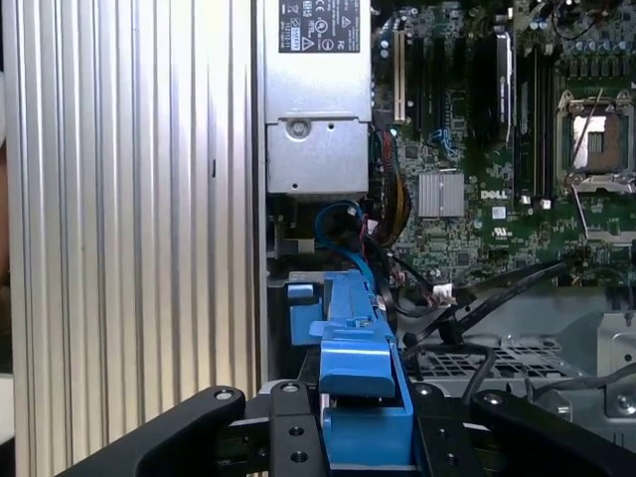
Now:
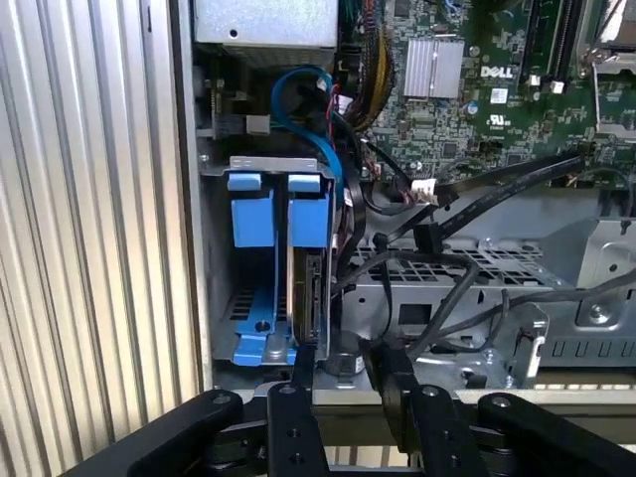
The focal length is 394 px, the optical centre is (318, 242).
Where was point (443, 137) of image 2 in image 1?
[456, 248]
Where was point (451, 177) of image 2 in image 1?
[467, 281]
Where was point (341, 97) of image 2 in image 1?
[369, 221]
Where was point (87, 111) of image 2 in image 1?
[160, 239]
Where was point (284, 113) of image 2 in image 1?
[323, 235]
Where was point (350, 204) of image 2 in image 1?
[383, 308]
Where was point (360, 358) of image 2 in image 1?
hidden
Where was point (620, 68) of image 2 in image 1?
[596, 186]
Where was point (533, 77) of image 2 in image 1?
[524, 197]
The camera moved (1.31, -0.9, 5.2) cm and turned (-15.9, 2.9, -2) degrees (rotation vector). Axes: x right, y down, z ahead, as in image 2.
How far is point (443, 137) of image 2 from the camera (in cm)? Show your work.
Match in image 1: (456, 248)
Lens distortion: small
Corrected for the turn = (456, 248) rotated by (15.9, -2.9, 2) degrees = (440, 142)
Disparity in y = 142 - 137 = 5 px, too small to triangulate
Estimated depth ≈ 33.0 cm
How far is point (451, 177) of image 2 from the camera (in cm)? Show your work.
Match in image 1: (467, 281)
Lens distortion: small
Corrected for the turn = (467, 281) rotated by (15.9, -2.9, 2) degrees = (446, 176)
Disparity in x = 446 - 451 = -5 px, too small to triangulate
Estimated depth ≈ 34.0 cm
